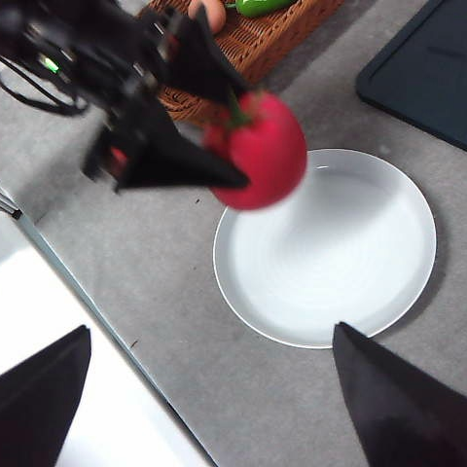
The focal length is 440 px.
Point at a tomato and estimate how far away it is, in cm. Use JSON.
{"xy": [261, 150], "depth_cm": 27.3}
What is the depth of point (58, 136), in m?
0.600
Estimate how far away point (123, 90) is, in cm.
25.9
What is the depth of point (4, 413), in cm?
8.0
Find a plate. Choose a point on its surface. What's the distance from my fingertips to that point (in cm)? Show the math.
Where the fingertips would meet: pixel (215, 337), depth ~ 12.3 cm
Plate: pixel (351, 264), depth ~ 36.9 cm
Forward = object depth - fingertip depth = 36.9 - 12.3 = 24.6 cm
Right of the fingertips ~ 11.6 cm
Down from the fingertips ~ -0.3 cm
Distance = sqrt(forward**2 + right**2 + down**2) = sqrt(24.6**2 + 11.6**2 + (-0.3)**2) = 27.2 cm
